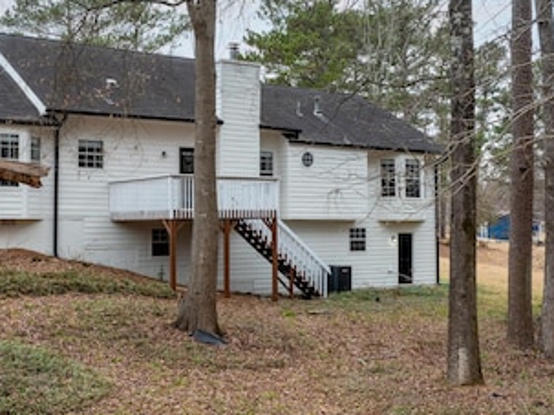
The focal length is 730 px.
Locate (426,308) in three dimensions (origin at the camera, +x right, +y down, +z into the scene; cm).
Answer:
(357, 242, 1804)

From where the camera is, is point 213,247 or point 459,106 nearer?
point 459,106

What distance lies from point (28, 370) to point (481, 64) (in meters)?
6.06

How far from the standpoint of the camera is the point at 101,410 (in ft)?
23.6

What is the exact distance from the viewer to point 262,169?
2152 centimetres

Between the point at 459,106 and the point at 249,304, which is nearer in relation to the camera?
the point at 459,106

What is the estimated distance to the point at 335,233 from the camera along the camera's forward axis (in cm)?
2290

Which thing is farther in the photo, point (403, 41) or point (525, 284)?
point (525, 284)

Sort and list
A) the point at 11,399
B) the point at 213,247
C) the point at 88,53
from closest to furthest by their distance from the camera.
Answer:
the point at 11,399
the point at 213,247
the point at 88,53

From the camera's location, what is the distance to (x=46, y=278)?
1399 centimetres

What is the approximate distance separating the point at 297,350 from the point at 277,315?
3.55 meters

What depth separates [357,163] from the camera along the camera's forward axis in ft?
74.6

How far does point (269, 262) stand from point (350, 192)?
3.90m

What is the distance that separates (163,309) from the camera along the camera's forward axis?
1301 cm

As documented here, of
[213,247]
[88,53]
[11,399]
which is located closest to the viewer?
[11,399]

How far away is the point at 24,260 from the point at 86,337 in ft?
20.8

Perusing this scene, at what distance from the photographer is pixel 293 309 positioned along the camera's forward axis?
16.4 metres

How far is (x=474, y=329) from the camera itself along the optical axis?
9.36m

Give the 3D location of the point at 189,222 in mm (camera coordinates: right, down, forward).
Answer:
(-2216, 365, 18184)

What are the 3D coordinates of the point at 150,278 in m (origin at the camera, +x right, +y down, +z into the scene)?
(-3.19, 1.79, 18.17)

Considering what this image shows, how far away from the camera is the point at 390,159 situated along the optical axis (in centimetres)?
2413

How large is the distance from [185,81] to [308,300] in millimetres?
7515

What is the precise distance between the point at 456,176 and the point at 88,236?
1328cm
